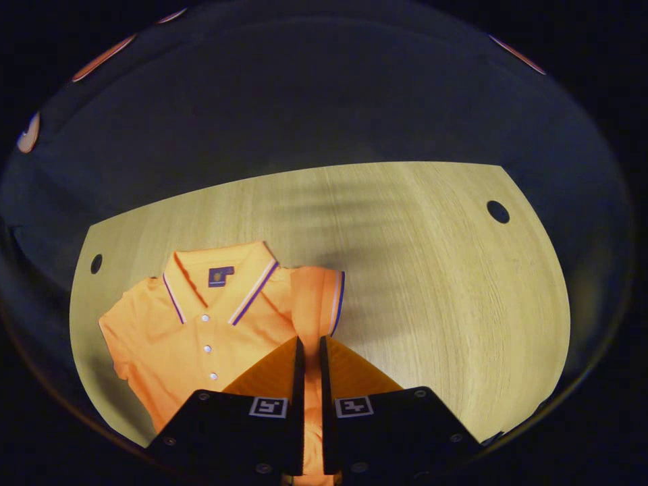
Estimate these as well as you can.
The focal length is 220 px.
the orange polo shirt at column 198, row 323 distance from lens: 22 centimetres
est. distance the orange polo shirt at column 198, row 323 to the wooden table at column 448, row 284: 32 centimetres
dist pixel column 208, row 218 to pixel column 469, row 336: 42 centimetres
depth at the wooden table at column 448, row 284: 23 centimetres
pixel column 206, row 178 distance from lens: 33 centimetres
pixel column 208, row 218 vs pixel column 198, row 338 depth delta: 11 centimetres
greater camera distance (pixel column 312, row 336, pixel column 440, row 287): pixel column 440, row 287
